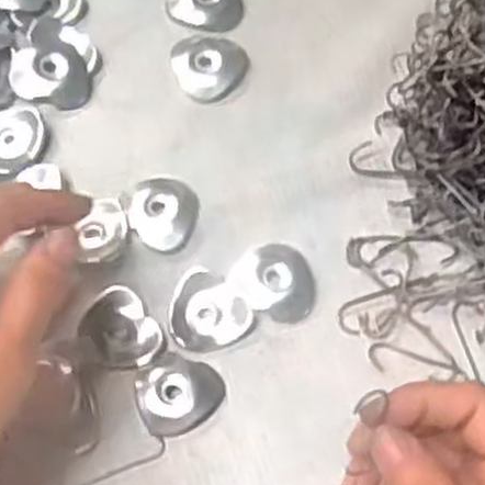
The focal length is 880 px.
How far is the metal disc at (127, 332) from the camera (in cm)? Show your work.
Edge pixels: (97, 294), (148, 364)
True size ≈ 3.7 cm
Size in pixels = √((148 − 97)² + (364 − 294)²) = 87 px
Depth = focal length × true size / size in pixels = 880 × 3.7 / 87 = 37.4 cm
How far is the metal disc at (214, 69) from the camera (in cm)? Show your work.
Edge pixels: (170, 65), (249, 65)
True size ≈ 3.8 cm
Size in pixels = 249 − 170 = 79 px
Depth = focal length × true size / size in pixels = 880 × 3.8 / 79 = 42.3 cm
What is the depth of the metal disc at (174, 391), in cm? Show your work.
Edge pixels: (135, 396), (225, 396)
True size ≈ 3.8 cm
Size in pixels = 225 − 135 = 90 px
Depth = focal length × true size / size in pixels = 880 × 3.8 / 90 = 37.2 cm
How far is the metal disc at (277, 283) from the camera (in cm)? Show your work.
Edge pixels: (230, 280), (314, 280)
True size ≈ 3.7 cm
Size in pixels = 314 − 230 = 84 px
Depth = focal length × true size / size in pixels = 880 × 3.7 / 84 = 38.8 cm
